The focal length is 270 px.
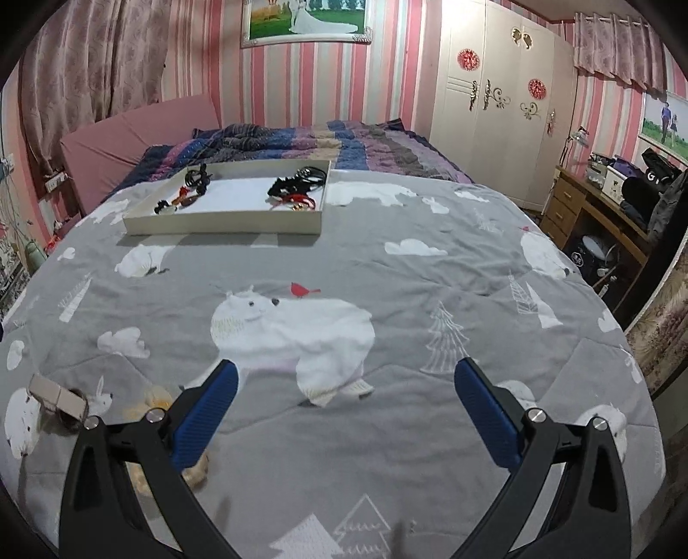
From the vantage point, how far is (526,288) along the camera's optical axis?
287 mm

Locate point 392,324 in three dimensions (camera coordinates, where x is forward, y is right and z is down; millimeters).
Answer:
(237, 44, 37)

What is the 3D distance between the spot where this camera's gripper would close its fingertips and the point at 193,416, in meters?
0.08

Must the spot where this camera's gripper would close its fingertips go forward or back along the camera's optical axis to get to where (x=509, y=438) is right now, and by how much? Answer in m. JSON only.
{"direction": "back", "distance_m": 0.070}

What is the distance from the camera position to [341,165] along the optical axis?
4.010ft

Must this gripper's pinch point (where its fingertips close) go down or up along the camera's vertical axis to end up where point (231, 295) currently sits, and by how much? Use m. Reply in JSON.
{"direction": "up", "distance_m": 0.024}

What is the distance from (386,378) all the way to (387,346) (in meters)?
0.03

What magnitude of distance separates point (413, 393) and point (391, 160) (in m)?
1.38

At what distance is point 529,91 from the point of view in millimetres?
1532

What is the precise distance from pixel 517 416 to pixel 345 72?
301.4cm

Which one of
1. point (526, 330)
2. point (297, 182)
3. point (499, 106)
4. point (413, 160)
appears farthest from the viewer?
point (499, 106)

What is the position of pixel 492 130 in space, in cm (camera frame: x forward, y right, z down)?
(188.7, 138.8, -142.5)

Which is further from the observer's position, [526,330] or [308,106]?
[308,106]

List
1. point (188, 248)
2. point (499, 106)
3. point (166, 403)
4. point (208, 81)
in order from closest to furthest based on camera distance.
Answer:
point (166, 403)
point (188, 248)
point (499, 106)
point (208, 81)

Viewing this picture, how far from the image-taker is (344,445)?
15.4 centimetres

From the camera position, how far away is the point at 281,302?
250 mm

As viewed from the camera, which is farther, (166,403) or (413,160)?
(413,160)

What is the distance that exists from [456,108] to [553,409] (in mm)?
2466

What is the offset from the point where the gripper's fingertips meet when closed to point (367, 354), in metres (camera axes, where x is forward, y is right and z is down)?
(0.082, 0.018, 0.023)

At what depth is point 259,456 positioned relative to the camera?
0.14 m

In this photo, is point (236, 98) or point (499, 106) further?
point (236, 98)

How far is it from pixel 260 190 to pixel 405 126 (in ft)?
8.86

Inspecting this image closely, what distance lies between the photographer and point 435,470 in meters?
0.14

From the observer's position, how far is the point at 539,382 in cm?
18.6

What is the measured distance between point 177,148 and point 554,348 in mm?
1987

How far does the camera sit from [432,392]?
186mm

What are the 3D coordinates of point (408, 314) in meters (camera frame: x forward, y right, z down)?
(0.246, 0.061, 0.031)
